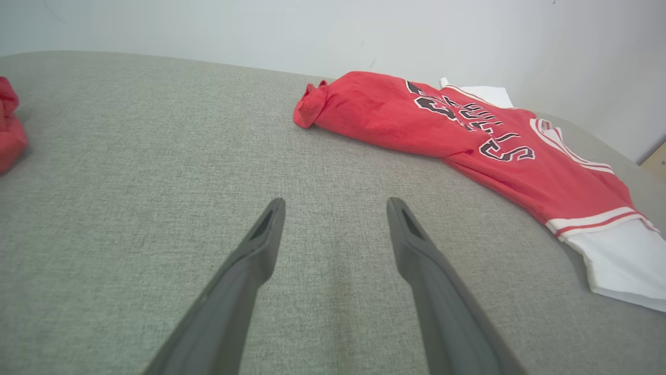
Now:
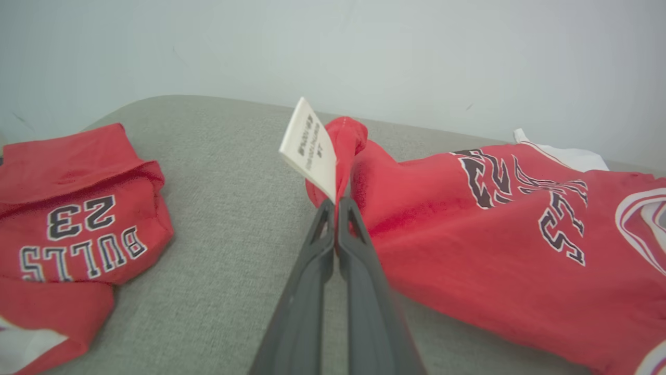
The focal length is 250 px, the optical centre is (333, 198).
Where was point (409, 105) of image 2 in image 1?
[312, 64]
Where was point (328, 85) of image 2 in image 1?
[228, 43]
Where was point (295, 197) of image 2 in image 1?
[170, 115]
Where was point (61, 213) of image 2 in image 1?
out of view
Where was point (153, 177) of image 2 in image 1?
[5, 96]
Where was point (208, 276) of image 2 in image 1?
[65, 177]
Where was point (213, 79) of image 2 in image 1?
[98, 40]
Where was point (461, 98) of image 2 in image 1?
[359, 55]
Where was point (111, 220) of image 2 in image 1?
out of view
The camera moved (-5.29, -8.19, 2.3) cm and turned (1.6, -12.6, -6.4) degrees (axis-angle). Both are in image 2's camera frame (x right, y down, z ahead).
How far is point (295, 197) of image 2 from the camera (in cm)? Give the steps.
Match in image 1: (170, 115)
Lens distortion: small
Without the rotation = (170, 115) rotated by (-1.6, 12.6, 6.4) degrees = (249, 118)
Disparity in y = 118 − 197 = -79 px
Pixels from centre = 118 − 198 = -80 px
Depth = (focal length × move down − pixels from centre × move ahead) / disparity = (250 × (-8.19) − (-80) × 2.3) / (-79) = (-2047.5 − (-184)) / (-79) = -1863.5 / (-79) = 23.6 cm
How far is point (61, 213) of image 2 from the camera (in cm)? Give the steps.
Match in image 1: out of view, so can't triangulate
Depth by eye ≈ 15.7 cm
